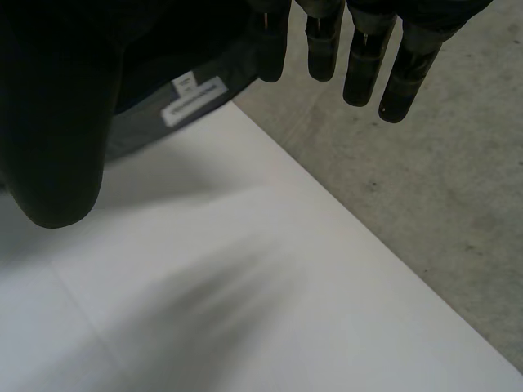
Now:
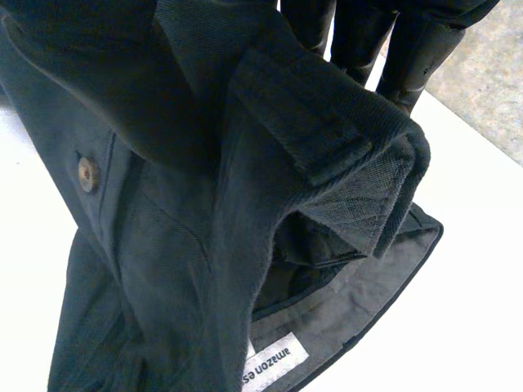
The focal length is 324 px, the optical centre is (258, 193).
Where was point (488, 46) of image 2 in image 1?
[332, 124]
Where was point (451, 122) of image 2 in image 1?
[308, 184]
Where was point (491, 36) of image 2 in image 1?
[333, 116]
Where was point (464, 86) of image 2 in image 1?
[318, 154]
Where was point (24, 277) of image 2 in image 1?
out of view
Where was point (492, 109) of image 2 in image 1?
[339, 175]
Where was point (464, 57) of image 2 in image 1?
[316, 130]
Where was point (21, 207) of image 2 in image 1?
out of view
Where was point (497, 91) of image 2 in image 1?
[341, 160]
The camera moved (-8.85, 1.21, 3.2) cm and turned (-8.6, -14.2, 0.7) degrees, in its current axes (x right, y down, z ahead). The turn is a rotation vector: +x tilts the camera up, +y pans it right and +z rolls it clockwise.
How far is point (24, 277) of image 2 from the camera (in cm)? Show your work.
Match in image 1: out of view, so can't triangulate
Estimated depth: about 31.0 cm
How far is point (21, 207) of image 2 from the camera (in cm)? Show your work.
Match in image 1: out of view, so can't triangulate
Estimated depth: about 34.0 cm
